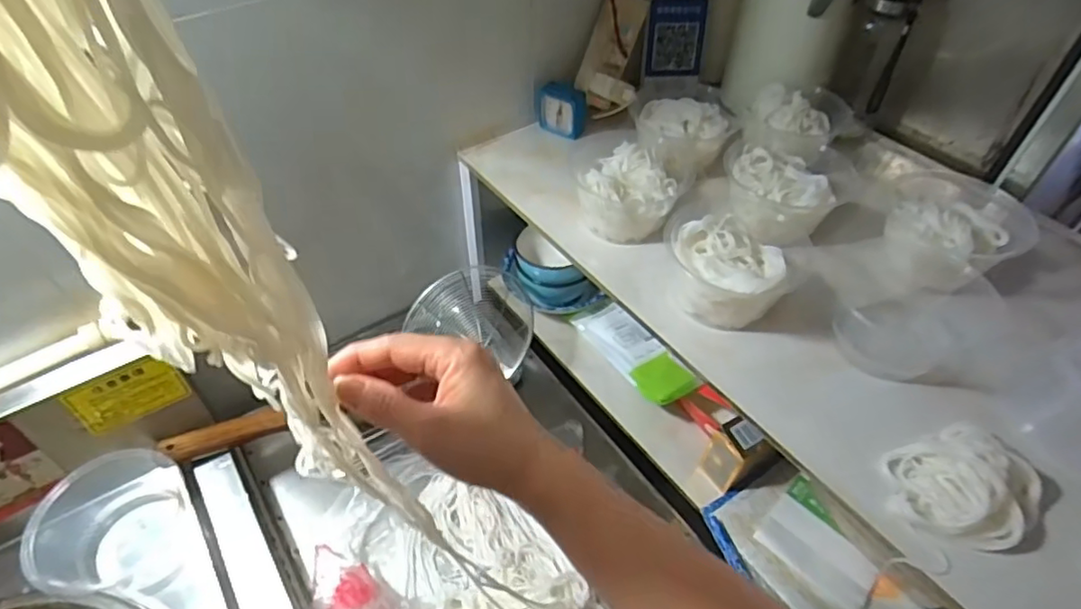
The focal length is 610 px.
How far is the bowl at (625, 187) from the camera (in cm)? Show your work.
Endpoints: (625, 130), (625, 244)
Physical size ≈ 13.9 cm
Apparent size = 244 − 130 = 114 px
Depth = focal length × physical size / apparent size = 610 × 13.9 / 114 = 74.4 cm
